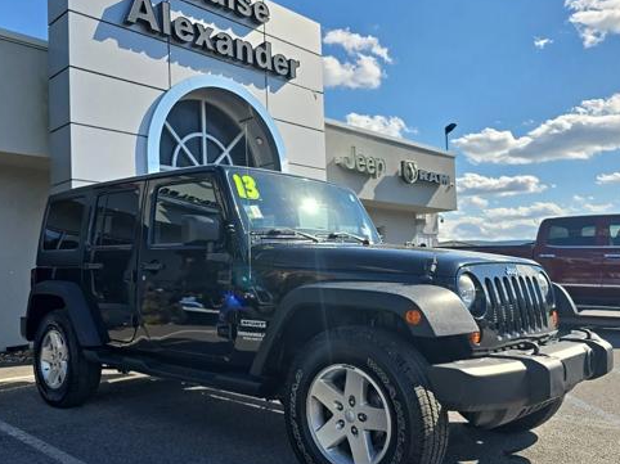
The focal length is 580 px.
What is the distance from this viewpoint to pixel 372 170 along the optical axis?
16642mm

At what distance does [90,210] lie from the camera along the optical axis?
532 cm

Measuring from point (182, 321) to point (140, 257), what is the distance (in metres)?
0.73

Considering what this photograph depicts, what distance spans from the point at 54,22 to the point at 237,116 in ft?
13.1

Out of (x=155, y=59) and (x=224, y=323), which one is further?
(x=155, y=59)

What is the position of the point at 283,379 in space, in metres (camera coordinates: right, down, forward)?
(-0.18, 0.98, 3.79)

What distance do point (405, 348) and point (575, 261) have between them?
9.66 m

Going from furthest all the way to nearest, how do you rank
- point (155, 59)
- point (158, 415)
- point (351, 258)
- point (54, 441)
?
point (155, 59)
point (158, 415)
point (54, 441)
point (351, 258)

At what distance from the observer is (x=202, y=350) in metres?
4.18

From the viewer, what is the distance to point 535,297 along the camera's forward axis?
3977 millimetres

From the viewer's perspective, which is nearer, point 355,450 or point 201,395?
point 355,450

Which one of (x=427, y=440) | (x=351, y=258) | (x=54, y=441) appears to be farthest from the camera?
(x=54, y=441)

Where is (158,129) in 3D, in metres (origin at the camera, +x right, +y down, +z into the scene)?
(-2.65, -1.80, 10.00)

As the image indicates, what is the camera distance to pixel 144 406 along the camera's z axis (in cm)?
532

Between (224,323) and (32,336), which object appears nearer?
(224,323)

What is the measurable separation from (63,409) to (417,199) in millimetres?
14908

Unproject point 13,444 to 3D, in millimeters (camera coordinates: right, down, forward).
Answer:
(-2252, 1613, 4202)

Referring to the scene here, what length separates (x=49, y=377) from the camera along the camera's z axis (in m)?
5.42

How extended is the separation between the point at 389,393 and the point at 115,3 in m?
8.76

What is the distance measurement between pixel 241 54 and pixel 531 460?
9565mm

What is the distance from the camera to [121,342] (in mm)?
4876

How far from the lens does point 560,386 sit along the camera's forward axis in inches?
129

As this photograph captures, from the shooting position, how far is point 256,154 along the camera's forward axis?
1239 cm
